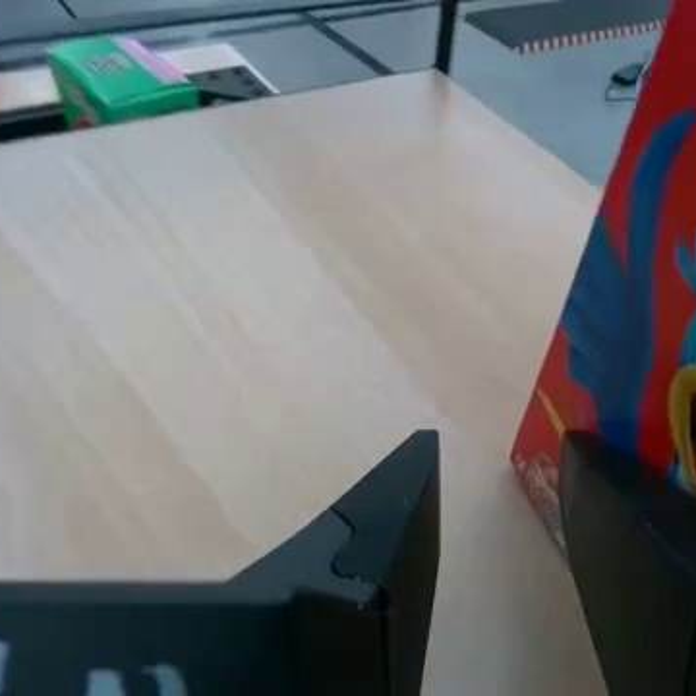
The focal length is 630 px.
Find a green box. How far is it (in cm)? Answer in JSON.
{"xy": [118, 84], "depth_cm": 29.2}
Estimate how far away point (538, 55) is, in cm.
285.4
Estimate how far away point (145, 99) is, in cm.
28.9
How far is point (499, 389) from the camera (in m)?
0.154
